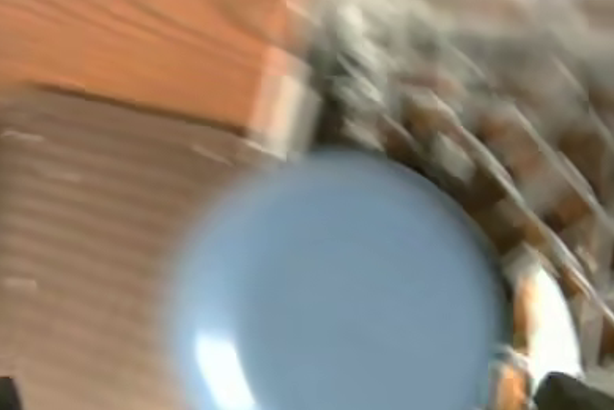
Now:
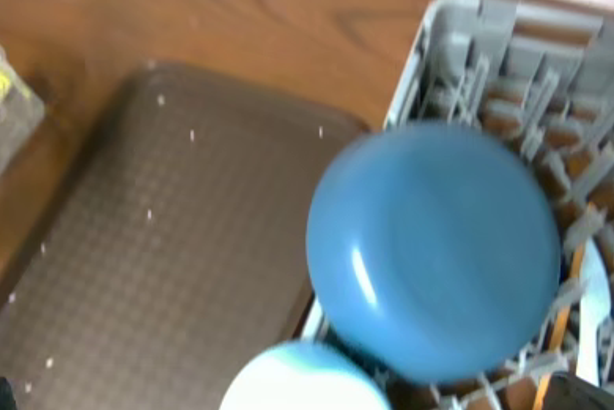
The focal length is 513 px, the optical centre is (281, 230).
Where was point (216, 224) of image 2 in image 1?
[103, 288]
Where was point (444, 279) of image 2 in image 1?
[347, 382]
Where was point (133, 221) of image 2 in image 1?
[11, 294]
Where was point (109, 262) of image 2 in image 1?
out of view
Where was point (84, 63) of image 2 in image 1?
out of view
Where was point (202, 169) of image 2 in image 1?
[81, 219]
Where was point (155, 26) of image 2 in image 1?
[12, 40]
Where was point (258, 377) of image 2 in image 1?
out of view
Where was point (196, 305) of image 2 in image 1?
[89, 391]
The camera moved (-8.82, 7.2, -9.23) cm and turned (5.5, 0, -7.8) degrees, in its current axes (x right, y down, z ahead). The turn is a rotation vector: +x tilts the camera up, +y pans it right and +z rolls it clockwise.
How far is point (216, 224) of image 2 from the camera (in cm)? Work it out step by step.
In image 1: (103, 288)
Lens distortion: small
Corrected for the turn = (103, 288) rotated by (-5.5, 0, 7.8) degrees = (91, 313)
Parallax in x = 91 - 216 = -125 px
Pixels from centre = 91 - 281 = -190 px
Depth = (focal length · move right - pixels from centre · move ahead) / parallax = (513 · (-8.82) - (-190) · (-9.23)) / (-125) = (-4524.66 - 1753.7) / (-125) = -6278.36 / (-125) = 50.2 cm
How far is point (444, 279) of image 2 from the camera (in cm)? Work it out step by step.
In image 1: (347, 382)
Lens distortion: small
Corrected for the turn = (347, 382) rotated by (-5.5, 0, 7.8) degrees = (324, 445)
Parallax in y = 445 - 279 = 166 px
Pixels from centre = 445 - 230 = 215 px
Depth = (focal length · move down - pixels from centre · move ahead) / parallax = (513 · 7.2 - 215 · (-9.23)) / 166 = (3693.6 - (-1984.45)) / 166 = 5678.05 / 166 = 34.2 cm
